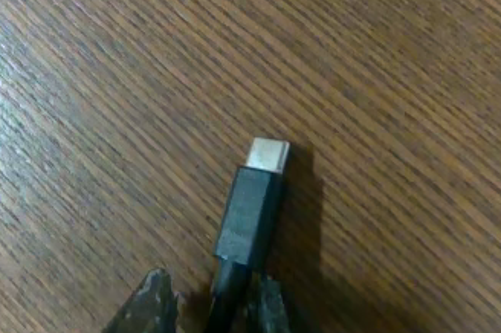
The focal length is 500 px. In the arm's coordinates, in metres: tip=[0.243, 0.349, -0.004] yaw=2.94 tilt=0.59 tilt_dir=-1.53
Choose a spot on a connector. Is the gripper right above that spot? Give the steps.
Connector: at (252, 214)
Spot straight below the gripper: (216, 295)
Gap right in the image ≈ 0.007 m
Gap up in the image ≈ 0.016 m
Image right, in the arm's axes = (cos(yaw), sin(yaw)) = (cos(2.94), sin(2.94)) = (-0.980, 0.200)
Image up, in the arm's axes = (-sin(yaw), cos(yaw)) = (-0.200, -0.980)
Move = gap right · image right + gap up · image up = 0.007 · (-0.980, 0.200) + 0.016 · (-0.200, -0.980) = (-0.010, -0.014) m
Goal = tip + move = (0.243, 0.349) + (-0.010, -0.014) = (0.233, 0.335) m
Length of the move = √((-0.010)² + (-0.014)²) = 0.017 m
Lined up (within 0.02 m)? 0.017 < 0.02, so yes
